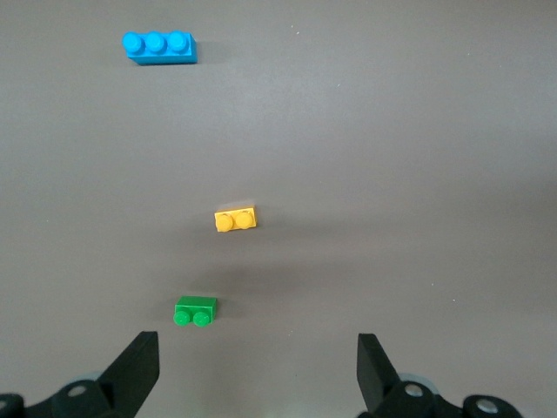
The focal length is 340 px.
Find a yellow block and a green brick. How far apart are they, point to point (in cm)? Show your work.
Yellow block: pixel (242, 218), depth: about 52.9 cm
Green brick: pixel (197, 309), depth: about 56.1 cm
Difference across the image: about 17.1 cm
Depth difference = 56.1 - 52.9 = 3.2 cm
Straight-line distance = sqrt(difference across the image^2 + depth difference^2) = sqrt(17.1^2 + 3.2^2) = 17.4 cm
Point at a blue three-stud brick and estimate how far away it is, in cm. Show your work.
Location: (151, 48)
Edges: (125, 49), (196, 46)
Size in pixels = sqrt((196 - 125)^2 + (49 - 46)^2) = 71 px
Actual size: about 10.0 cm
Depth = focal length * actual size / size in pixels = 340 * 10.0 / 71 = 47.9 cm
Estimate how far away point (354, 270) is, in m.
0.597
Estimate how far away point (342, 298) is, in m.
0.606
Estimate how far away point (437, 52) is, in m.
0.536
